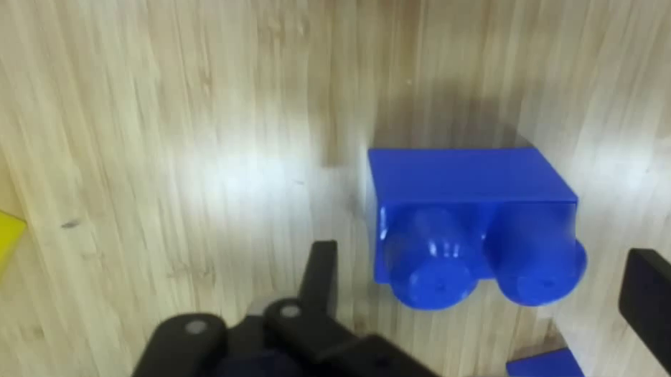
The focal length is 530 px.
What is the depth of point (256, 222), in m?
0.201
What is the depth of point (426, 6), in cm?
16.6
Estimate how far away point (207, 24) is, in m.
0.163
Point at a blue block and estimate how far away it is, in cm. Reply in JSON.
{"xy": [476, 206], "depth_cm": 15.0}
